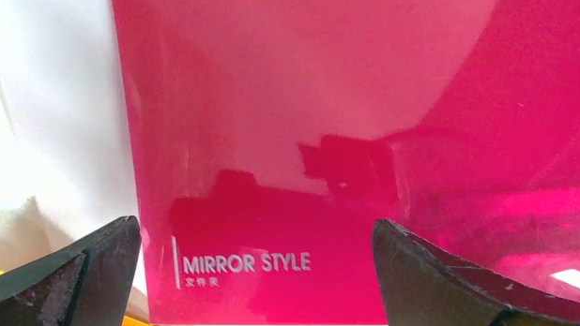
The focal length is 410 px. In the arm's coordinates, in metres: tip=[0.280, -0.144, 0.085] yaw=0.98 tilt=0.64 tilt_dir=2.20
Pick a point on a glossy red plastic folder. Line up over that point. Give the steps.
Glossy red plastic folder: pixel (363, 88)
Spot straight below the gripper: (238, 208)
Error right in the image ≈ 0.050 m
Error up in the image ≈ 0.050 m
Image right, in the arm's axes = (cos(yaw), sin(yaw)) = (cos(0.98), sin(0.98)) = (0.557, 0.830)
Image up, in the arm's axes = (-sin(yaw), cos(yaw)) = (-0.830, 0.557)
Move = error right · image right + error up · image up = 0.050 · (0.557, 0.830) + 0.050 · (-0.830, 0.557) = (-0.014, 0.069) m
Target = tip + move = (0.280, -0.144) + (-0.014, 0.069) = (0.266, -0.075) m
Distance to move = √((-0.014)² + 0.069²) = 0.070 m
Lined up before moving (within 0.02 m)? 0.070 ≥ 0.02, so no
